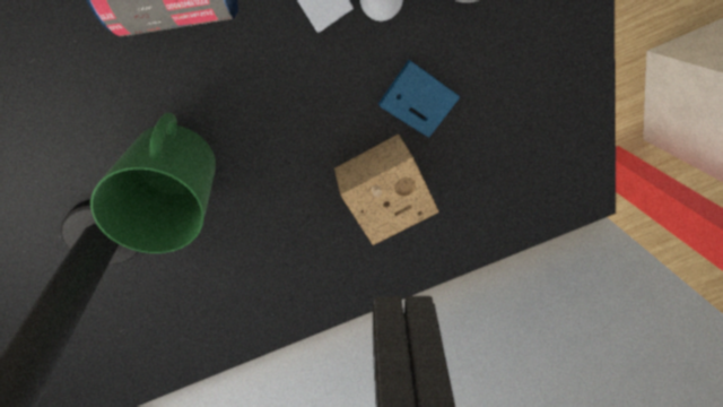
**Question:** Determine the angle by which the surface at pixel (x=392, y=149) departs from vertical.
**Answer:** ~0°.

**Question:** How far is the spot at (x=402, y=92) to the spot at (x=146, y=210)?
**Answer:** ~32.3 centimeters.

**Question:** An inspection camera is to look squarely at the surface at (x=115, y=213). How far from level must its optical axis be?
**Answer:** ~1°.

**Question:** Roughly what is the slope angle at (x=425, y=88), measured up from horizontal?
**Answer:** ~0°.

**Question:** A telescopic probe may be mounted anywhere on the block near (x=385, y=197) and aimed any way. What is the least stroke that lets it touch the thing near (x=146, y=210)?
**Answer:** ~14.4 centimeters.

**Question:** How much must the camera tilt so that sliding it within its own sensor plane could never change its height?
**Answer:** ~34°.

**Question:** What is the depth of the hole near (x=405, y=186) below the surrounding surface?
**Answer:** ~0.8 centimeters.

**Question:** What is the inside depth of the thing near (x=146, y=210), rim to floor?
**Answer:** ~10.8 centimeters.

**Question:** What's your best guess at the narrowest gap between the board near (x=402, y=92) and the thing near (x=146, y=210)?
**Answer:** ~20.6 centimeters.

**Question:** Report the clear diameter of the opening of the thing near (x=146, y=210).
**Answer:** ~9.6 centimeters.

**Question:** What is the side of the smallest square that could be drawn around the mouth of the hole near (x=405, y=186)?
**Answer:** ~2.6 centimeters.

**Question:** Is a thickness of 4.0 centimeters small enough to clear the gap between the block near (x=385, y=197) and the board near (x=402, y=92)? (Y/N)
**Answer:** N.

